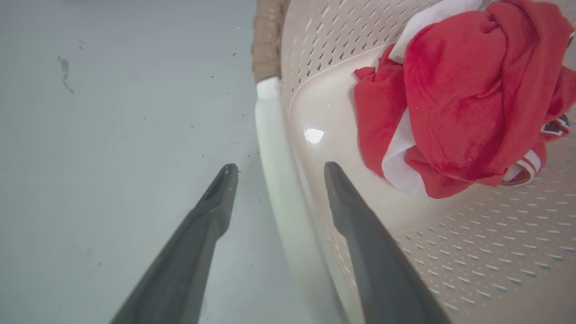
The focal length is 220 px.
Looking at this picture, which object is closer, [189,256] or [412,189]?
[189,256]

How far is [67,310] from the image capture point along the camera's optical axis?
23.6cm

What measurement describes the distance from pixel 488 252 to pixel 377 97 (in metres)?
0.163

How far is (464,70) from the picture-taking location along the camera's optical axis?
15.8cm

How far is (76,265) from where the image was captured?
0.236 metres

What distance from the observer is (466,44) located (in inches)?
6.13

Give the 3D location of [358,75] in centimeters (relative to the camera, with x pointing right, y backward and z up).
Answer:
(7.3, -22.6, 8.2)

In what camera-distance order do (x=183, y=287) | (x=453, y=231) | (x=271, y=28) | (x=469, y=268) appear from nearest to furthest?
(x=183, y=287) → (x=271, y=28) → (x=469, y=268) → (x=453, y=231)

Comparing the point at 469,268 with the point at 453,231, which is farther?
the point at 453,231

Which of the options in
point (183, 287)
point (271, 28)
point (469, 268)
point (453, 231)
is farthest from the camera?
point (453, 231)

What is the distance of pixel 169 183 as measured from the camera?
23.7 centimetres

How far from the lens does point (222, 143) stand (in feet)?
0.779

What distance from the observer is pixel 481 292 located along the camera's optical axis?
0.489 feet

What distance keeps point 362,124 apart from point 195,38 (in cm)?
20.0

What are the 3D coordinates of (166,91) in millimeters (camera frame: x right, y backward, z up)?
(-129, -235, 69)

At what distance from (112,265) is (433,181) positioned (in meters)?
0.355

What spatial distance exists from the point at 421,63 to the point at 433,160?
0.268ft

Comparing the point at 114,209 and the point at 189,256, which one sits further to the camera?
the point at 114,209

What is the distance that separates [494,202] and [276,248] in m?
0.236

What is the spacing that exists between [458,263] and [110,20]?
0.415m

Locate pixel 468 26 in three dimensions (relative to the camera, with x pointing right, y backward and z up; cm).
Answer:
(13.5, -15.6, 9.6)

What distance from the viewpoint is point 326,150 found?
238 millimetres

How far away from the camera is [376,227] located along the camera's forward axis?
6.7 cm
